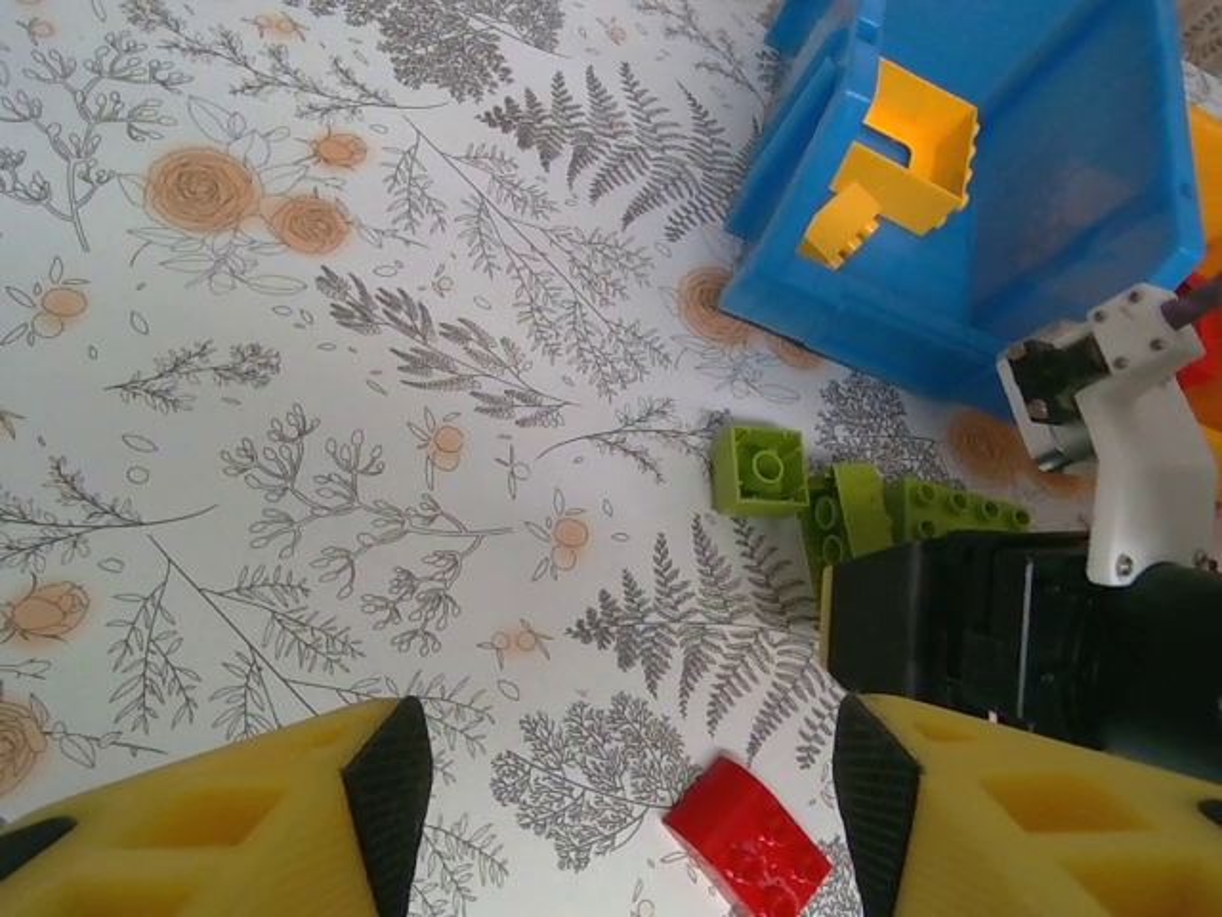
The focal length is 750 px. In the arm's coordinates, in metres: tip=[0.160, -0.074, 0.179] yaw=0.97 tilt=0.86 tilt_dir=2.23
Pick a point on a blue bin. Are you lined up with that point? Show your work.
Blue bin: pixel (1083, 209)
Spot straight below the gripper: (462, 734)
Gap right in the image ≈ 0.249 m
Gap up in the image ≈ 0.213 m
Image right, in the arm's axes = (cos(yaw), sin(yaw)) = (cos(0.97), sin(0.97)) = (0.565, 0.825)
Image up, in the arm's axes = (-sin(yaw), cos(yaw)) = (-0.825, 0.565)
Move = gap right × image right + gap up × image up = 0.249 × (0.565, 0.825) + 0.213 × (-0.825, 0.565) = (-0.035, 0.326) m
Target = tip + move = (0.160, -0.074) + (-0.035, 0.326) = (0.125, 0.252) m
Distance to move = √((-0.035)² + 0.326²) = 0.328 m
Lined up (within 0.02 m)? 0.328 ≥ 0.02, so no
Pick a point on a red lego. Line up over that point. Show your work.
Red lego: pixel (749, 845)
Spot straight below the gripper: (462, 734)
Gap right in the image ≈ 0.093 m
Gap up in the image ≈ -0.036 m
Image right, in the arm's axes = (cos(yaw), sin(yaw)) = (cos(0.97), sin(0.97)) = (0.565, 0.825)
Image up, in the arm's axes = (-sin(yaw), cos(yaw)) = (-0.825, 0.565)
Move = gap right × image right + gap up × image up = 0.093 × (0.565, 0.825) + (-0.036) × (-0.825, 0.565) = (0.082, 0.056) m
Target = tip + move = (0.160, -0.074) + (0.082, 0.056) = (0.242, -0.018) m
Distance to move = √(0.082² + 0.056²) = 0.099 m
Lined up before the move (within 0.02 m)? 0.099 ≥ 0.02, so no
